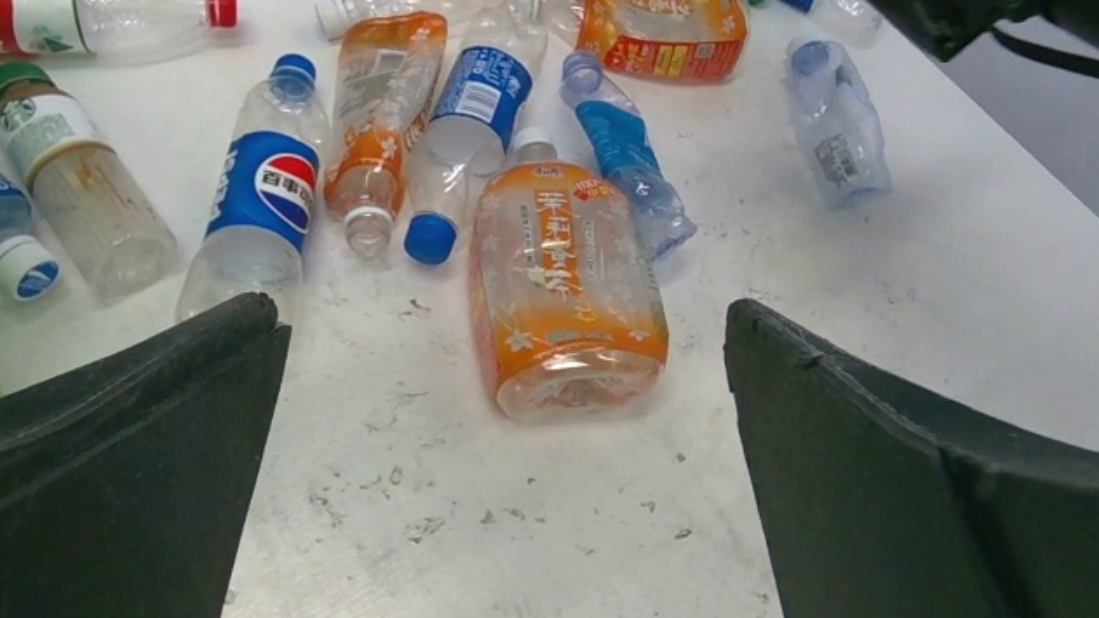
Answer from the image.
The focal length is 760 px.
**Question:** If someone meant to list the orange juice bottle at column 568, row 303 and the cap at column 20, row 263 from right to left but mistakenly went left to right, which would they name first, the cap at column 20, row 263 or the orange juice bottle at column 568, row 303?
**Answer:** The cap.

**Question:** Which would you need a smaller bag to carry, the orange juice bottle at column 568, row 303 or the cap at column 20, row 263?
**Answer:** The cap.

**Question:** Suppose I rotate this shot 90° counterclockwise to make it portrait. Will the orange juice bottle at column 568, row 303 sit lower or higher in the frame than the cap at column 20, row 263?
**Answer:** Higher.

